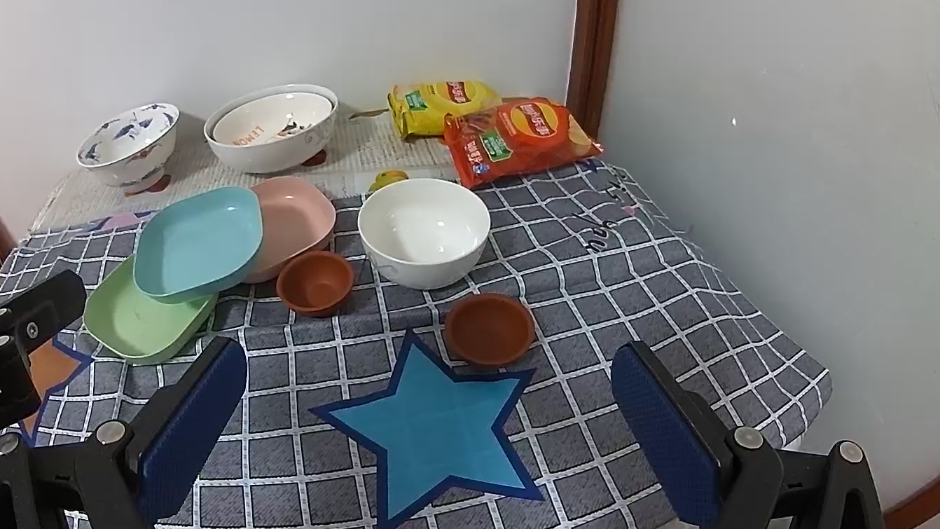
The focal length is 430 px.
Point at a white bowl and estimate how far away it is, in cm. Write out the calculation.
Pixel: (424, 241)
Edges: (359, 234), (489, 234)
Apparent size = 489 - 359 = 130 px
Real size ≈ 12.0 cm
Depth = focal length · real size / apparent size = 430 · 12.0 / 130 = 39.7 cm
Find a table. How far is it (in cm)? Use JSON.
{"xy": [666, 275], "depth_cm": 40.4}
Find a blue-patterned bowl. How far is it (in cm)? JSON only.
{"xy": [128, 143], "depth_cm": 58.3}
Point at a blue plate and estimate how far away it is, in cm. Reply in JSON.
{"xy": [198, 243], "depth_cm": 40.5}
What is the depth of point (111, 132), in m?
0.560
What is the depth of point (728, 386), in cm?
29.2
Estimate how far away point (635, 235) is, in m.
0.437
